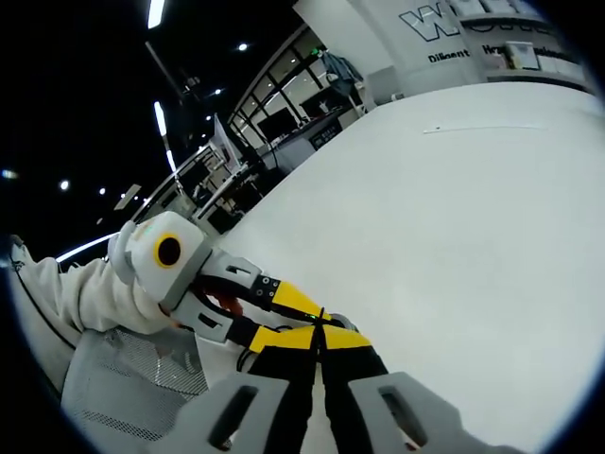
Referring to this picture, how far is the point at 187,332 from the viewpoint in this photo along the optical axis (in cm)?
27.6

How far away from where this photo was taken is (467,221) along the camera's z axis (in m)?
0.149

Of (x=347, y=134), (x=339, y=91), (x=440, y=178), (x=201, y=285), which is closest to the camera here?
(x=201, y=285)

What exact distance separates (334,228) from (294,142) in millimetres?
2054

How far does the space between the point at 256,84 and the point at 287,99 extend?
949 mm

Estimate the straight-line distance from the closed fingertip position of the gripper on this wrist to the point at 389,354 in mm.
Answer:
56

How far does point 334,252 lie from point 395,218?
0.082 metres

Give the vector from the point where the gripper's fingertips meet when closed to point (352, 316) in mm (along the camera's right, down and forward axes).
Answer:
(29, 9, 32)

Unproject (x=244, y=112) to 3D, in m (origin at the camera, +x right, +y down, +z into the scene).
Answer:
(-1.860, -3.269, 4.494)

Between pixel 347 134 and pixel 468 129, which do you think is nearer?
pixel 468 129

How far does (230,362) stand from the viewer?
0.611ft

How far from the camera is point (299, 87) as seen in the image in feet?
10.601

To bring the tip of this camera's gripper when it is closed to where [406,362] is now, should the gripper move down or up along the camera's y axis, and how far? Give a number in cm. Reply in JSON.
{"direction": "down", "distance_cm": 2.5}

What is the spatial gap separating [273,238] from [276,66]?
4399 mm

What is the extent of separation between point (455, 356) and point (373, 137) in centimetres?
53.7

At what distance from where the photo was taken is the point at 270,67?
309.0cm

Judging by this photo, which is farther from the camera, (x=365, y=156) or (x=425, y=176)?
(x=365, y=156)

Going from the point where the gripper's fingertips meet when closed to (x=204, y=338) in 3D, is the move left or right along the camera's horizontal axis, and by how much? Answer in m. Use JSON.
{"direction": "left", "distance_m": 0.090}

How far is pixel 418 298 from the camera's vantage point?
133mm

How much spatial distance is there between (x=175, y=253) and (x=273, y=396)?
0.450ft

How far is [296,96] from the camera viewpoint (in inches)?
134.85

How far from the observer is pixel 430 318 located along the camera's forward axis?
11.6 centimetres

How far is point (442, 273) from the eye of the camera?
134 mm

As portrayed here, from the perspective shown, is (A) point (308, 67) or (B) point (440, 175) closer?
(B) point (440, 175)

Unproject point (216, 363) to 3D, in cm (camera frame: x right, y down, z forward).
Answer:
(-12.3, 16.8, 19.4)

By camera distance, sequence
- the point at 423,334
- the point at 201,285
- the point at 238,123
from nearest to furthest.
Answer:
the point at 423,334 < the point at 201,285 < the point at 238,123

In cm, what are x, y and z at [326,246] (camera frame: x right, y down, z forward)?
(1.7, 1.7, 25.3)
